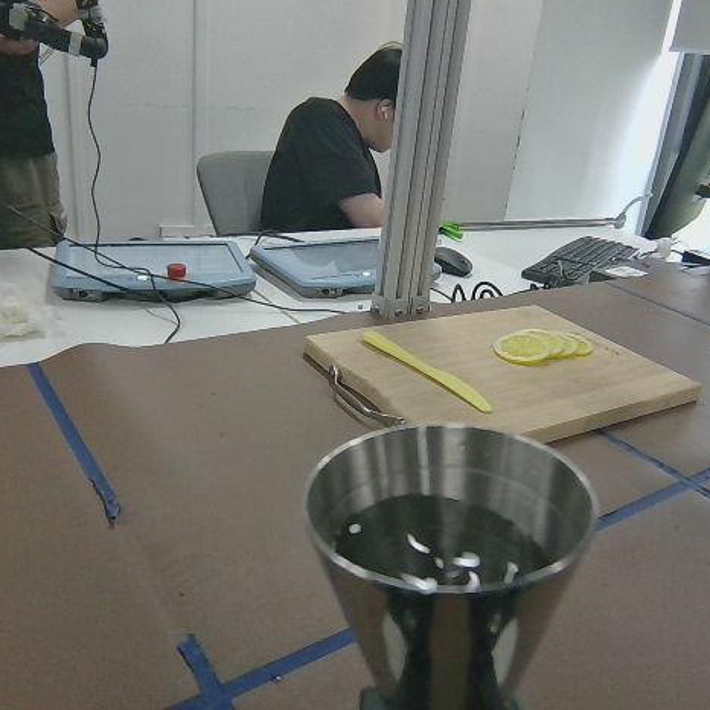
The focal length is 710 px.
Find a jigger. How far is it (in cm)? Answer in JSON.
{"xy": [451, 530], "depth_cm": 21.5}
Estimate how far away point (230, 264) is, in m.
1.18
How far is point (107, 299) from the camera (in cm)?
104.3
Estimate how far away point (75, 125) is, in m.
2.32
